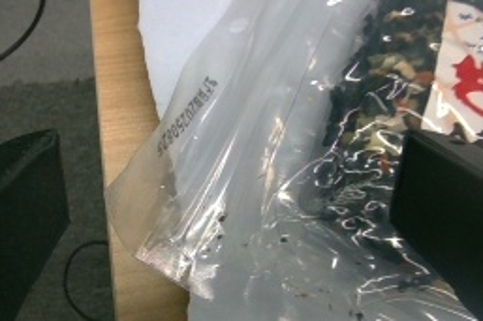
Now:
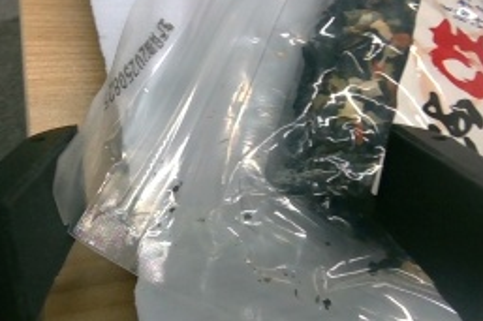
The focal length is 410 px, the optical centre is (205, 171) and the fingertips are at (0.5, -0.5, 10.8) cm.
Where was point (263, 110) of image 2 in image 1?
[295, 148]
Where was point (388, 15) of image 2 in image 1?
[410, 57]
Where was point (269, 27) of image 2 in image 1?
[299, 76]
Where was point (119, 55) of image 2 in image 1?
[171, 109]
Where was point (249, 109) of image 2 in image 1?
[282, 148]
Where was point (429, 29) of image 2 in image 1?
[451, 65]
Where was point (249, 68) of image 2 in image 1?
[281, 113]
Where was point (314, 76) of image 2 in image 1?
[340, 116]
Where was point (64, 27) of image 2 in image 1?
[130, 96]
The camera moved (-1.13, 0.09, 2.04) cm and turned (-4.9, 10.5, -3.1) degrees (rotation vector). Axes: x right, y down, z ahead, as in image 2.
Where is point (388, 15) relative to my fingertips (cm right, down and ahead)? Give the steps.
In image 1: (410, 57)
Lens distortion: small
Without the rotation = (410, 57) rotated by (4.9, -10.5, 3.1) degrees = (333, 37)
Parallax in x = 333 - 388 = -55 px
Pixels from centre = 333 - 205 = 128 px
Depth = (focal length * move right - pixels from centre * move ahead) / parallax = (410 * (-1.13) - 128 * 2.04) / (-55) = (-463.3 - 261.12) / (-55) = -724.42 / (-55) = 13.2 cm
Right of the camera = (x - centre x) * depth / focal length = (388 - 205) * 13.2 / 410 = 5.9 cm
Down from the camera = (y - centre y) * depth / focal length = (15 - 171) * 13.2 / 410 = -5.0 cm
Offset = (right, down, depth) - fingertips = (5.9, -5.0, 13.2) - (0.5, -0.5, 10.8) = (5.4, -4.5, 2.4) cm
Would closing now pinch that exact spot? no
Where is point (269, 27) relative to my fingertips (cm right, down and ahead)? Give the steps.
In image 1: (299, 76)
Lens distortion: small
Without the rotation = (299, 76) rotated by (4.9, -10.5, 3.1) degrees = (229, 44)
Parallax in x = 229 - 269 = -40 px
Pixels from centre = 229 - 205 = 24 px
Depth = (focal length * move right - pixels from centre * move ahead) / parallax = (410 * (-1.13) - 24 * 2.04) / (-40) = (-463.3 - 48.96) / (-40) = -512.26 / (-40) = 12.8 cm
Right of the camera = (x - centre x) * depth / focal length = (269 - 205) * 12.8 / 410 = 2.0 cm
Down from the camera = (y - centre y) * depth / focal length = (27 - 171) * 12.8 / 410 = -4.5 cm
Offset = (right, down, depth) - fingertips = (2.0, -4.5, 12.8) - (0.5, -0.5, 10.8) = (1.5, -4.0, 2.0) cm
Would closing now pinch that exact spot? no
